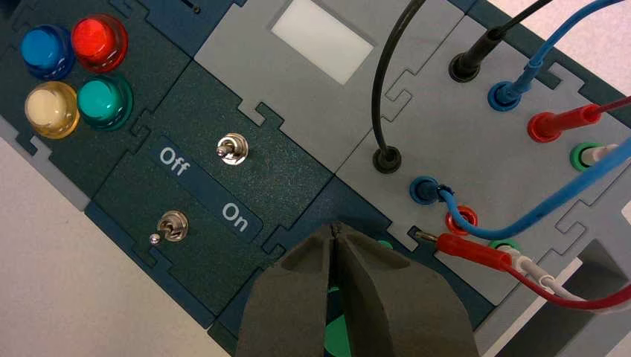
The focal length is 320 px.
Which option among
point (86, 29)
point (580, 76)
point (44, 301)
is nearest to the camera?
point (580, 76)

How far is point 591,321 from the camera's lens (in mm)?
141

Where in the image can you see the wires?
(551,198)

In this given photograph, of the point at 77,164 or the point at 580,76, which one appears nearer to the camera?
the point at 580,76

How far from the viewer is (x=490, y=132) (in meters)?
0.147

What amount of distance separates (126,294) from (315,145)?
0.749 ft

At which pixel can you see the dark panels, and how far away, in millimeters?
(298, 179), 161 millimeters

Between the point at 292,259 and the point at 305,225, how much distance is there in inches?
2.57

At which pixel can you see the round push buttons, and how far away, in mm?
(103,103), 167 mm

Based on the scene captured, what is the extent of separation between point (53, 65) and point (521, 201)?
0.832 feet

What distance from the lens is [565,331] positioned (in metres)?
0.147

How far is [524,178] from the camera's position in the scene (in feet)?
0.477

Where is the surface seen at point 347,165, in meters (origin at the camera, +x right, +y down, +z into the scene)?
(0.016, -0.006, 0.157)

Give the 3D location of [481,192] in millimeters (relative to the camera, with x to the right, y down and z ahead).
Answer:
(79, 7, 148)

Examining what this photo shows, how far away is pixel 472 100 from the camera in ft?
0.488

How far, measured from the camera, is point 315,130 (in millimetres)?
160

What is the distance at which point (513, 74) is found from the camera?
0.479ft

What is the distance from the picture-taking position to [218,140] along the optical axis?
16.7 cm

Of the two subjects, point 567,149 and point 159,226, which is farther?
point 159,226

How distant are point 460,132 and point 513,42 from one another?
0.048 metres
